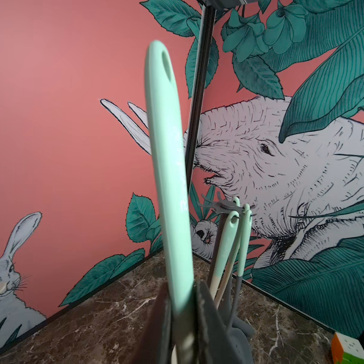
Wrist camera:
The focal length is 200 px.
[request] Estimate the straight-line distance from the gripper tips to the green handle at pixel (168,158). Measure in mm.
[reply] From the fingertips, the distance to the green handle at pixel (168,158) comes to 60 millimeters.
